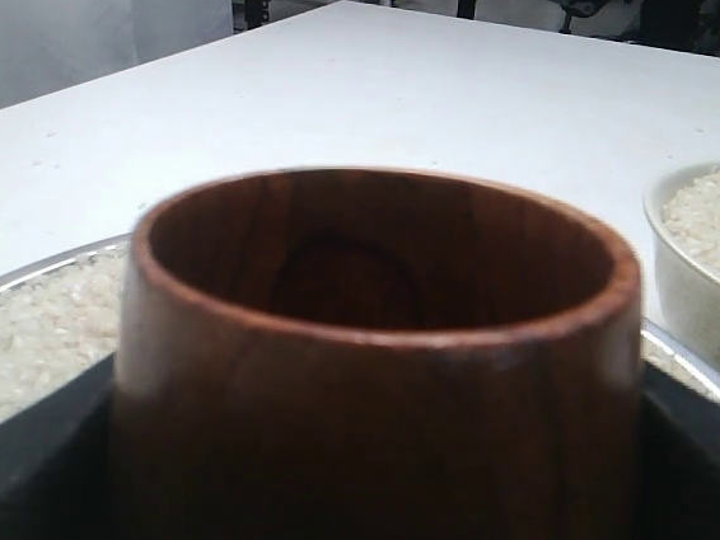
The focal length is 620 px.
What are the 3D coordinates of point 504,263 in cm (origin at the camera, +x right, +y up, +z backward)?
(2.5, 0.1, -10.9)

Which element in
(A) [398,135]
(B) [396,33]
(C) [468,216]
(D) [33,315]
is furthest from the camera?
(B) [396,33]

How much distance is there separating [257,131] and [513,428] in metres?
0.355

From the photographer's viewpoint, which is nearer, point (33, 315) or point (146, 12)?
point (33, 315)

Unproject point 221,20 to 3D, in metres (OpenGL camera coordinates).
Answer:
(-0.195, 0.352, -0.870)

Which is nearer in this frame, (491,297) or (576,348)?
(576,348)

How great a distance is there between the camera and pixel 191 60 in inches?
20.16

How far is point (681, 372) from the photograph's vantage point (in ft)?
0.556

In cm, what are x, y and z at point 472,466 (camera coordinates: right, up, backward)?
(1.1, -2.0, -6.4)

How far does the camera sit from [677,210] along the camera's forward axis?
0.735 ft

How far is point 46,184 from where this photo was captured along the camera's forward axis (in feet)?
1.050

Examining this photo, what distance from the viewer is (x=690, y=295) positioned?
0.195 meters

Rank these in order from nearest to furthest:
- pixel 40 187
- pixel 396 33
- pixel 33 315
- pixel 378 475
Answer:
pixel 378 475 < pixel 33 315 < pixel 40 187 < pixel 396 33

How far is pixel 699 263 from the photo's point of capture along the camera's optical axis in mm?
184

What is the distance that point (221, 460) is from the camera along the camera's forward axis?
67 millimetres

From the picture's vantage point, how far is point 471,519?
0.066 metres

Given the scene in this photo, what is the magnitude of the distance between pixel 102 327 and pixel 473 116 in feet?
1.077

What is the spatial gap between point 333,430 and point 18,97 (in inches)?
25.35

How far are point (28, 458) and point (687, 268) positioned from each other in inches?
7.05

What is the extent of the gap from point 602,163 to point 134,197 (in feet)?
0.884

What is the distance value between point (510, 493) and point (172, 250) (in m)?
0.059

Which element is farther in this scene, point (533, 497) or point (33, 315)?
point (33, 315)

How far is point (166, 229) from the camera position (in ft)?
0.310
